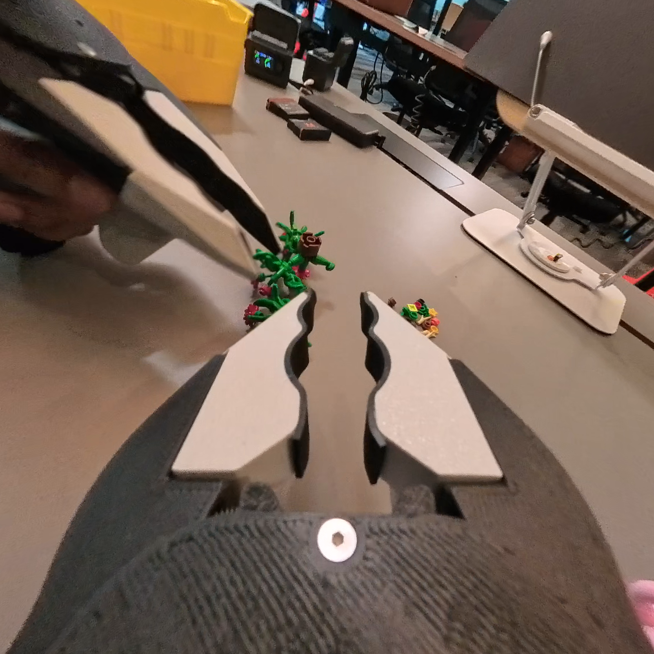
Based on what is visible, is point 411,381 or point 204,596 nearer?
point 204,596

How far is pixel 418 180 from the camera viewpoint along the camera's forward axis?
482 millimetres

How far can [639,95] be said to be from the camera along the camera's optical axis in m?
0.277

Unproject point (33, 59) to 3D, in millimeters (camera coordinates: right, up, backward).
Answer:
(-107, 98, -118)

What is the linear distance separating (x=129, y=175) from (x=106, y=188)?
0.023 m

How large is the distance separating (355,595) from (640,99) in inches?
17.52

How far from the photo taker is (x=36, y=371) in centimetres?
16.0

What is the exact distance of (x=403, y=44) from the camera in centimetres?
162.7

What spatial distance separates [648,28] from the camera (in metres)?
0.275

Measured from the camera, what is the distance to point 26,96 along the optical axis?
0.108 metres

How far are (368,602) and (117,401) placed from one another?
0.526 ft

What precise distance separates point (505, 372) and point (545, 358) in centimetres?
6.3

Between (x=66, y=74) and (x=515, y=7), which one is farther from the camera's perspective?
(x=515, y=7)

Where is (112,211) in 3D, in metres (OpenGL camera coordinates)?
(-0.098, 0.054, -0.149)

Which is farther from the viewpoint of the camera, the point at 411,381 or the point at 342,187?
the point at 342,187

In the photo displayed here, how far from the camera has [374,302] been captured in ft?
0.395

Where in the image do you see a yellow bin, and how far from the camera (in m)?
(146, 22), 0.320 m

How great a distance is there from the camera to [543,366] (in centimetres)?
28.1

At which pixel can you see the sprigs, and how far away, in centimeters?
[282, 273], 21.9 centimeters
